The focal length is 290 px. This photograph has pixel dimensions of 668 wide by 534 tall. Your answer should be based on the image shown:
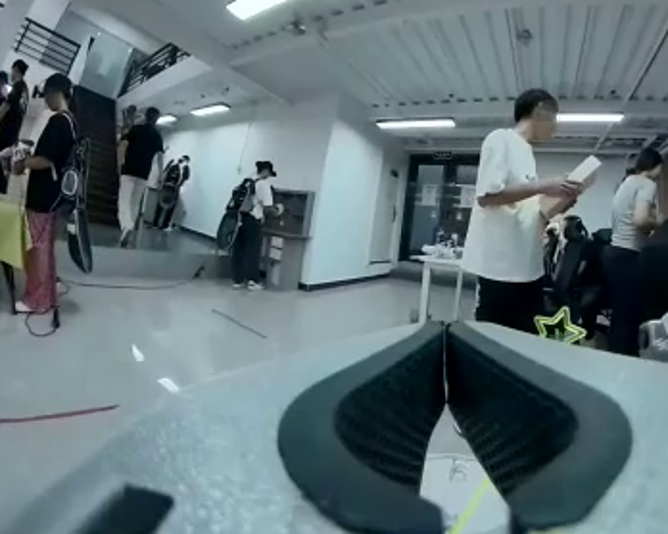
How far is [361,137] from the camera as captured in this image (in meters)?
4.200

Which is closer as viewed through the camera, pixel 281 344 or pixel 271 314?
pixel 281 344

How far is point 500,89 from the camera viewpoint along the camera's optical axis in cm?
275.3

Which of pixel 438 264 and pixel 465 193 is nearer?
pixel 438 264

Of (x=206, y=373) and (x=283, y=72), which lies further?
(x=283, y=72)

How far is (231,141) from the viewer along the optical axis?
510.9 cm

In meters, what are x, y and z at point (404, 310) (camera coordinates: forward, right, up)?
(3.556, 0.819, -0.545)

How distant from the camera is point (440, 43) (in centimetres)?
224.8

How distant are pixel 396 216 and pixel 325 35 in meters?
3.053

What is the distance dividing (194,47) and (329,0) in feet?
6.267

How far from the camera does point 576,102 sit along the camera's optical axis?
7.803ft

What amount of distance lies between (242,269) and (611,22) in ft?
15.951

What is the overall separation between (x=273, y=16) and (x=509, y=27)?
2423mm

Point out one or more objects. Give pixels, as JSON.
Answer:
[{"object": "star", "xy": [561, 325]}]

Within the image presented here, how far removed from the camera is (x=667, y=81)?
4.324 ft

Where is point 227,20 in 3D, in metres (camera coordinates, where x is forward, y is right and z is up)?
(2.588, -1.413, 2.530)

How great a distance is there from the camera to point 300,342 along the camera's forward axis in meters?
2.495

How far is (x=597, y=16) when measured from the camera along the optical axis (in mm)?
1091
